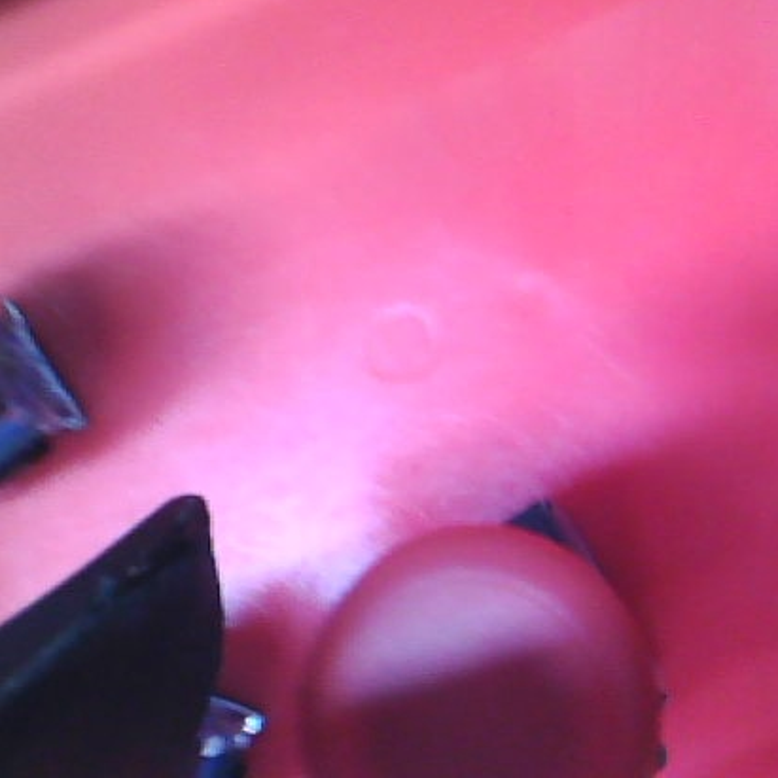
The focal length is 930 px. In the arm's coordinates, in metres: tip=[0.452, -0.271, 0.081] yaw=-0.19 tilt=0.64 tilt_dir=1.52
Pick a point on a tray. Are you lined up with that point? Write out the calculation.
Tray: at (665, 156)
Spot straight below the gripper: (530, 557)
Gap right in the picture ≈ 0.023 m
Gap up in the picture ≈ 0.075 m
Picture right, in the arm's axes = (cos(yaw), sin(yaw)) = (cos(-0.19), sin(-0.19)) = (0.982, -0.189)
Picture up, in the arm's axes = (-sin(yaw), cos(yaw)) = (0.189, 0.982)
Move = gap right × picture right + gap up × picture up = 0.023 × (0.982, -0.189) + 0.075 × (0.189, 0.982) = (0.037, 0.069) m
New position = tip + move = (0.452, -0.271) + (0.037, 0.069) = (0.489, -0.202) m
Distance to move = √(0.037² + 0.069²) = 0.078 m
Lined up (within 0.02 m)? 0.078 ≥ 0.02, so no
